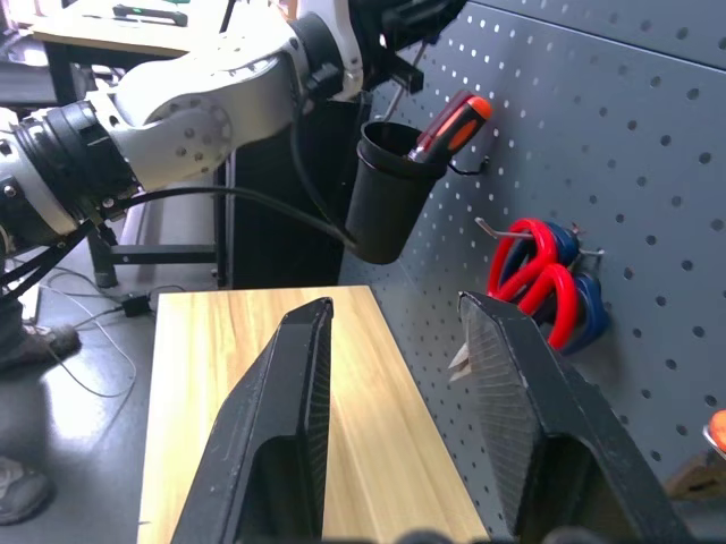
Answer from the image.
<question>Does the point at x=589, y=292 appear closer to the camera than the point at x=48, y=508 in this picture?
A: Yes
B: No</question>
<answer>A: Yes</answer>
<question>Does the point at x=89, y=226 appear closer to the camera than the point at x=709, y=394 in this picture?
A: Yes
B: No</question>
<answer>B: No</answer>
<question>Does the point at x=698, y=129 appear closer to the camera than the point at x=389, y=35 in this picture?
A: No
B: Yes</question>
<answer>B: Yes</answer>
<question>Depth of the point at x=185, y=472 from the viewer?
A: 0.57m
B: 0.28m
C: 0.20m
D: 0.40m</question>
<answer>D: 0.40m</answer>
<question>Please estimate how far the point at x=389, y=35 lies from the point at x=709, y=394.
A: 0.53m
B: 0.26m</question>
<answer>B: 0.26m</answer>
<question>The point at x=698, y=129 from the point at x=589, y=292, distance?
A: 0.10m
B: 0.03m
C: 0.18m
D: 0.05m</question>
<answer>A: 0.10m</answer>
